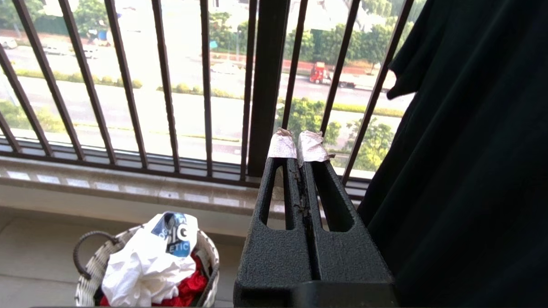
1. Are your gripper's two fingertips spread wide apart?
No, they're close together.
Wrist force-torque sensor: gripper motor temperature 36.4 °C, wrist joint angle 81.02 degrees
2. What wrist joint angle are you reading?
My wrist joint angle reads 81.02 degrees.
3. What distance separates the basket at column 88, row 282 from the camera? Use cm. Leave out the unit.
85.6
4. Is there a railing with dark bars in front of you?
Yes, there is.
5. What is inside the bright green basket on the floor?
The basket is whitish, not green; it holds white and red cloth.
